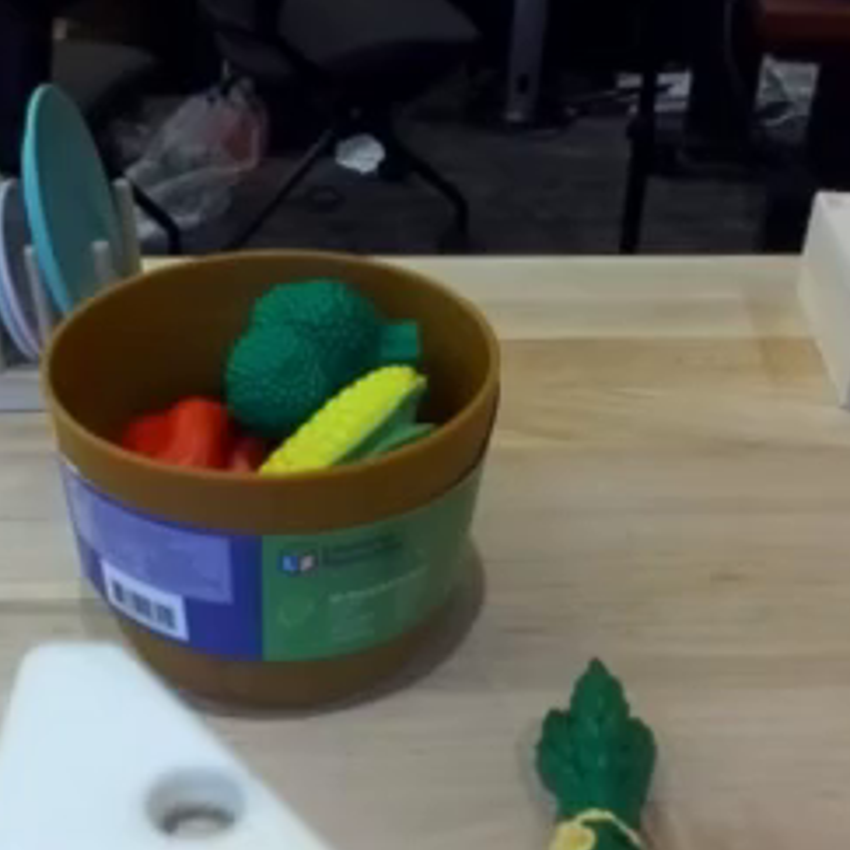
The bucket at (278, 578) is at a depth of 358 millimetres.
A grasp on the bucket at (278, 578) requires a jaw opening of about 120 millimetres.
